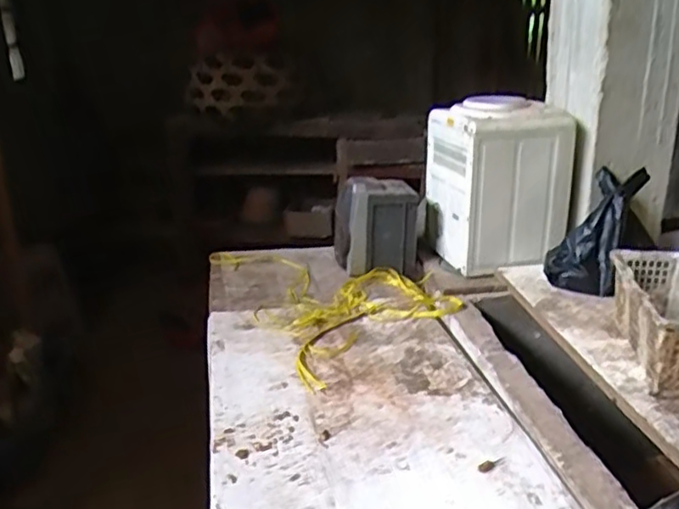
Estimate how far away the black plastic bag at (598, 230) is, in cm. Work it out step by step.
Endpoints: (644, 167), (566, 290)
Actual size ≈ 35.7 cm
Apparent size = sqrt((644 - 566)^2 + (290 - 167)^2) = 146 px
Focal length ≈ 640 px
Depth = focal length * actual size / apparent size = 640 * 35.7 / 146 = 156.5 cm
